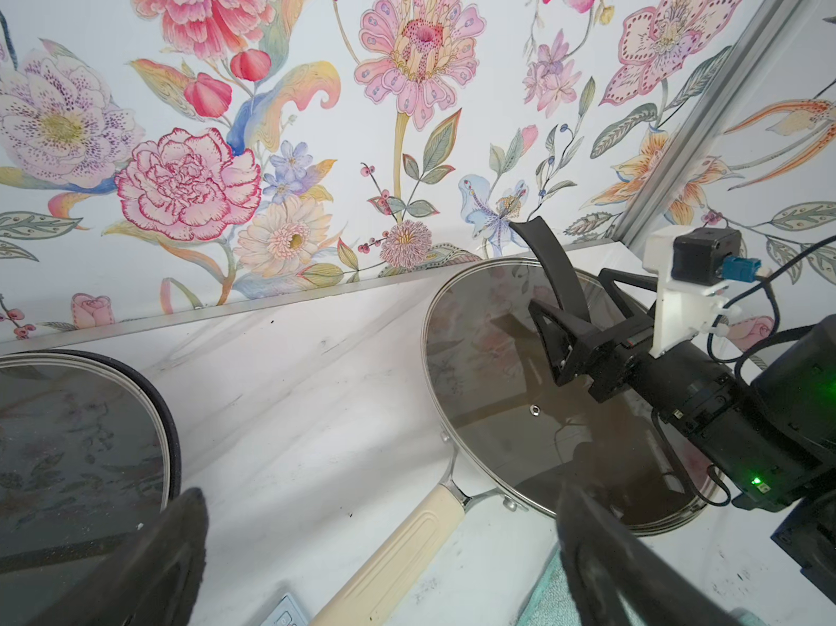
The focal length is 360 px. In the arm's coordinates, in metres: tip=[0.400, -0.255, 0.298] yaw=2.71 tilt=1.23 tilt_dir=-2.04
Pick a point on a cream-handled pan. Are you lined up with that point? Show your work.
Cream-handled pan: pixel (397, 558)
Going straight down, the gripper lands at: (358, 597)
Error right in the image: about 0.026 m
Error up in the image: about 0.021 m
Image right, in the arm's axes = (cos(yaw), sin(yaw)) = (cos(2.71), sin(2.71)) = (-0.908, 0.418)
Image up, in the arm's axes = (-sin(yaw), cos(yaw)) = (-0.418, -0.908)
Move = error right * image right + error up * image up = 0.026 * (-0.908, 0.418) + 0.021 * (-0.418, -0.908) = (-0.032, -0.008) m
New position = tip + move = (0.400, -0.255) + (-0.032, -0.008) = (0.368, -0.263) m
Length of the move = sqrt((-0.032)^2 + (-0.008)^2) = 0.033 m
Lined up (within 0.02 m)? 0.033 >= 0.02, so no
